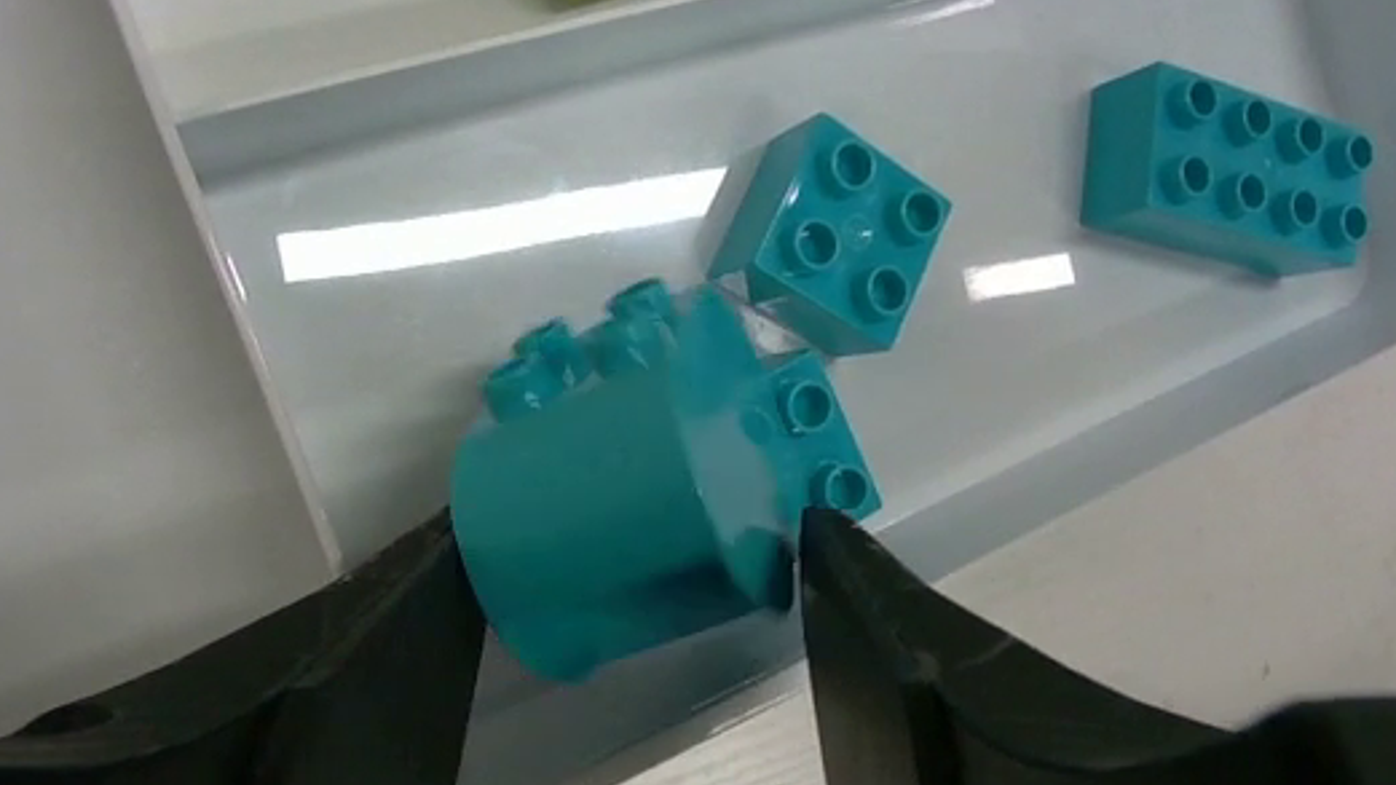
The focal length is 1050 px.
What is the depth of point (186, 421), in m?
0.16
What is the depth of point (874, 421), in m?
0.21
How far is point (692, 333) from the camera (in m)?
0.14
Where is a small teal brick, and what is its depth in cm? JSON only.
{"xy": [1207, 167], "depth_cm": 21.3}
